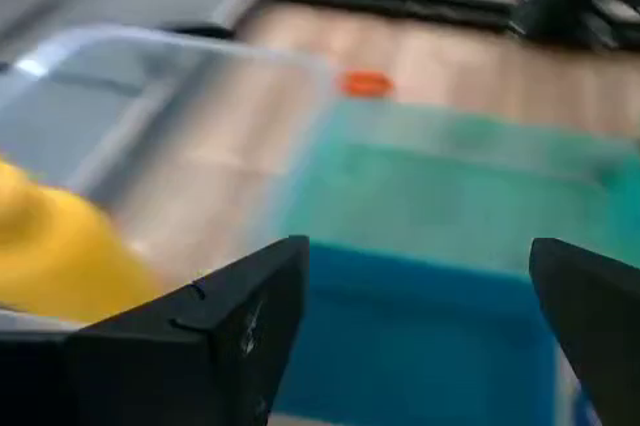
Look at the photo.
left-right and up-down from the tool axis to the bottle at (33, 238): 7.9 in to the left, then 1.8 in down
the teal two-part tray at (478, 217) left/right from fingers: 3.5 in to the right
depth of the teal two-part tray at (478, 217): 16.4 in
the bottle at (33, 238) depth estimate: 9.1 in
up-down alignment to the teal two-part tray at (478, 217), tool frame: 4.2 in down
